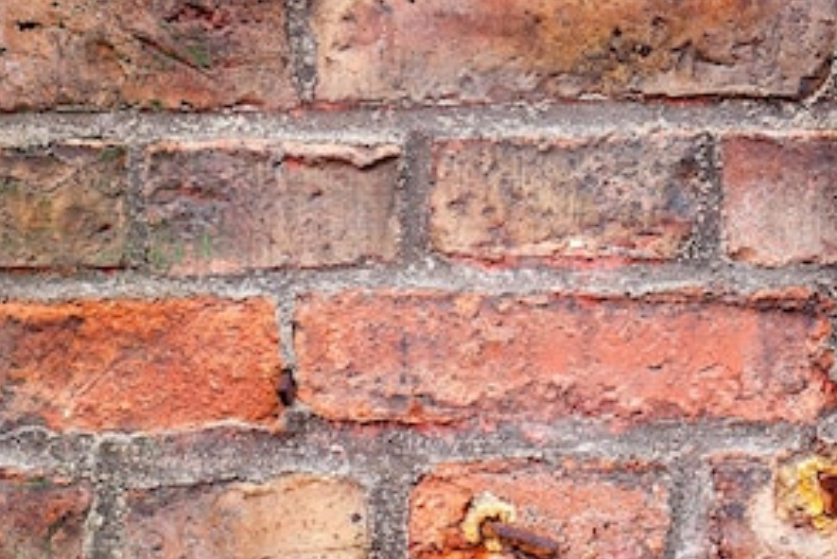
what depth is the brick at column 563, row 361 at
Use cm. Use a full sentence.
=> The brick at column 563, row 361 lies at roughly 85.9 centimeters from the camera.
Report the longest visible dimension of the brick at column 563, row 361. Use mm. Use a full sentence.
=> Judging from the image, the brick at column 563, row 361 is about 220 millimeters long.
